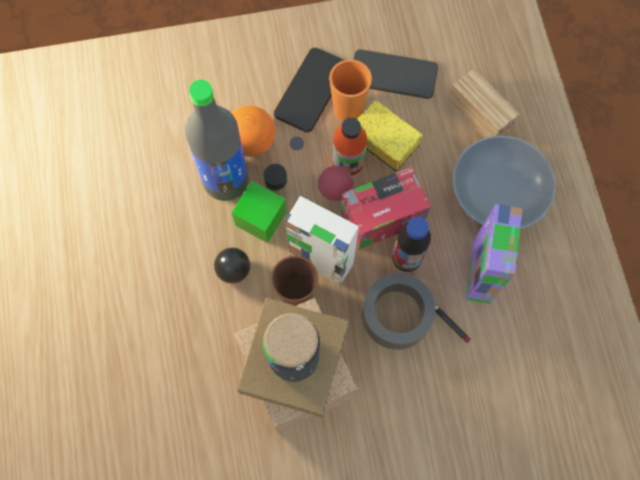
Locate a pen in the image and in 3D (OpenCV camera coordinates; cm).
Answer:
(452, 324), at (20.4, 13.0, 123.3)

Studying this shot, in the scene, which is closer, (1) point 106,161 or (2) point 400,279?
(2) point 400,279

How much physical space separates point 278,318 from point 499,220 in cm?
35.0

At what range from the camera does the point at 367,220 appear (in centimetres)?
121.4

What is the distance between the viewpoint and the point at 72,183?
1.31 metres

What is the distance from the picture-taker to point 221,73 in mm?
1379

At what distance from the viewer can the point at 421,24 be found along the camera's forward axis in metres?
1.41

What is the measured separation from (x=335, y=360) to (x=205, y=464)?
0.27 meters

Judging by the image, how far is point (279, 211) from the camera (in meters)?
1.25

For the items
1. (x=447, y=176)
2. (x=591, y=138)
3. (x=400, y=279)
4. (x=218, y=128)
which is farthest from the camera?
(x=591, y=138)

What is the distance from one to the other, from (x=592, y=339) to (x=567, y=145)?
12.91 inches

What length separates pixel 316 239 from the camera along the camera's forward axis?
1.11 metres

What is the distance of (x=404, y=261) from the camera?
1.22 m

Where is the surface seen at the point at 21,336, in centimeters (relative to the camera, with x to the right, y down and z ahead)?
(-46.0, 14.9, 123.4)

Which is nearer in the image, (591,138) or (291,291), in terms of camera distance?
(291,291)

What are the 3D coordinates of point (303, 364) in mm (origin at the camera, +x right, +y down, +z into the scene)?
(-20, 152, 979)

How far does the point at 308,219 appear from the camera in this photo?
110.3cm

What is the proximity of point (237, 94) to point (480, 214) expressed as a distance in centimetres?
45.6

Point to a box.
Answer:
[494, 254]
